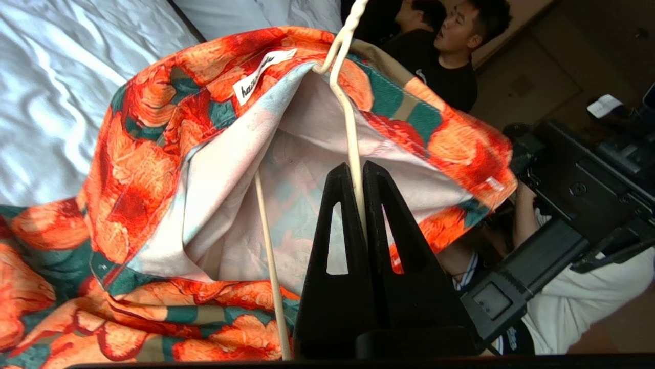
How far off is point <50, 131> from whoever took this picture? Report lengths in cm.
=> About 40.9 cm.
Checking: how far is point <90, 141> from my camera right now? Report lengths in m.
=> About 0.440 m.
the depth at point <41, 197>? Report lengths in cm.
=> About 35.2 cm.
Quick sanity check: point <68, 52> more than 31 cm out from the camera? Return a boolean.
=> True
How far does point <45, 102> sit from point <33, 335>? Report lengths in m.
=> About 0.324 m.
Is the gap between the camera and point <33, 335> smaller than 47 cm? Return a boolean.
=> True
